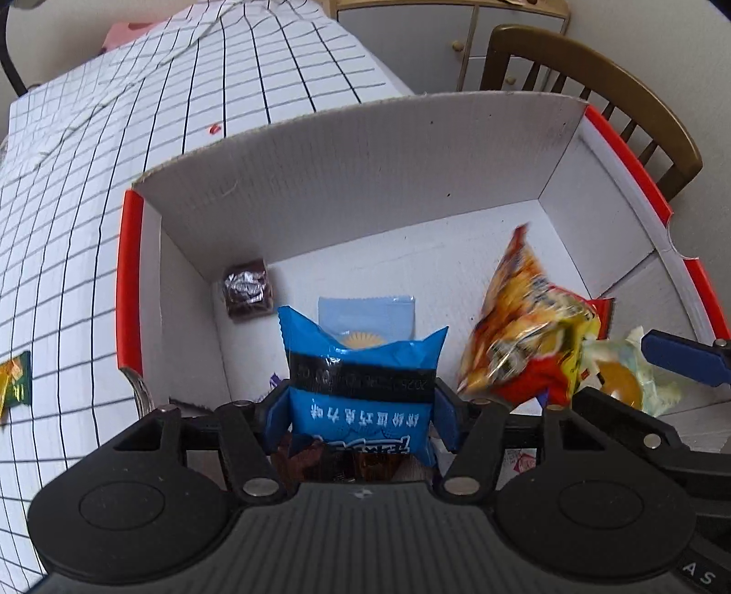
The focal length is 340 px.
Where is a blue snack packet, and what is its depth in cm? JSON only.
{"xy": [366, 399], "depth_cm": 12.1}
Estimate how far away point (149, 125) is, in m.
0.313
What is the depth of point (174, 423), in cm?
8.0
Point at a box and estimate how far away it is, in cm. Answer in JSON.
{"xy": [407, 194], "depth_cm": 21.0}
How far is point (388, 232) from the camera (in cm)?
24.0
